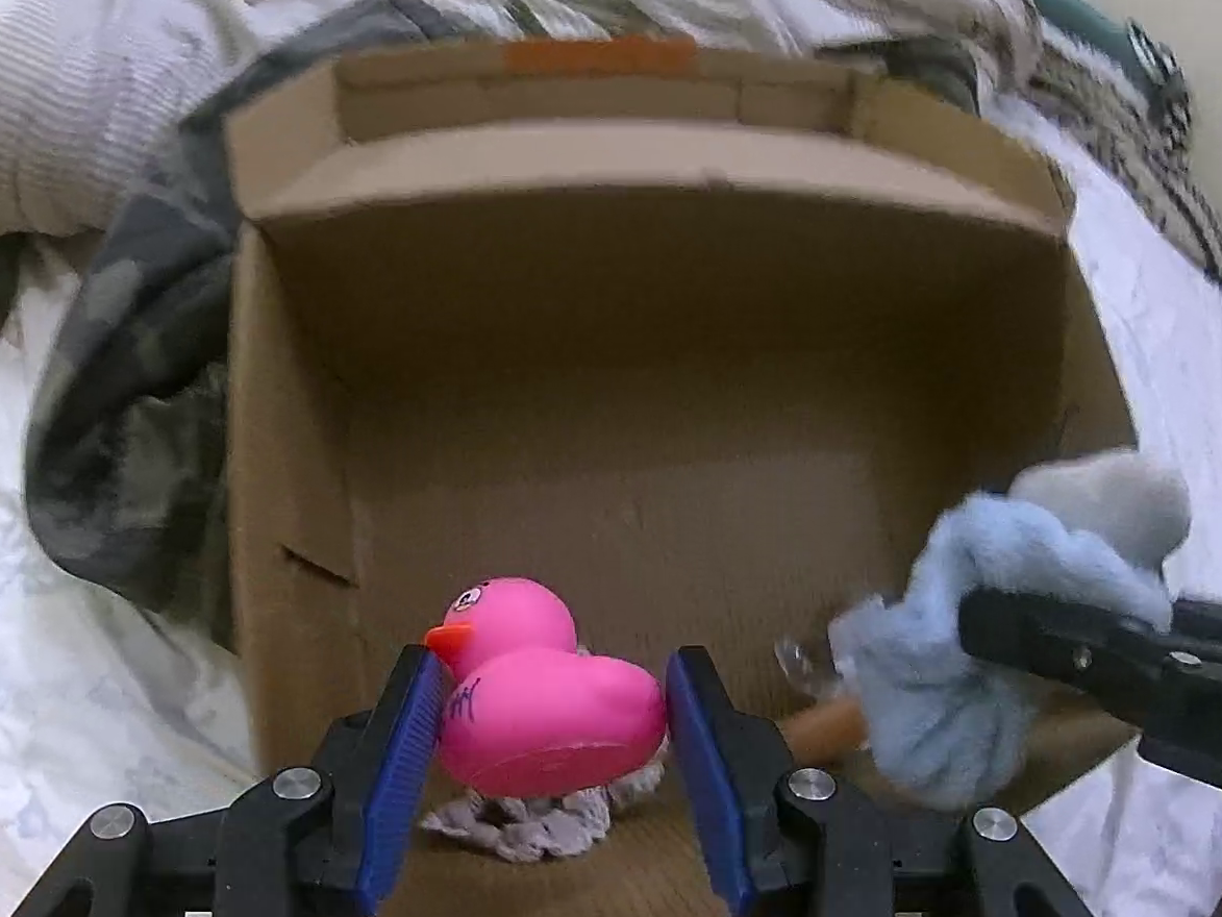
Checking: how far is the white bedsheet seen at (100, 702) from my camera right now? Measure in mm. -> 201 mm
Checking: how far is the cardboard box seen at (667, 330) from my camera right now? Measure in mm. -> 235 mm
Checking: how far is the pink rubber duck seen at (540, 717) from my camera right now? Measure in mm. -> 104 mm
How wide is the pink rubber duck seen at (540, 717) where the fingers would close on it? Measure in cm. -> 3.5 cm
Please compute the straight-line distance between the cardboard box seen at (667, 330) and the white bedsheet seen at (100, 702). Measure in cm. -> 27.1 cm
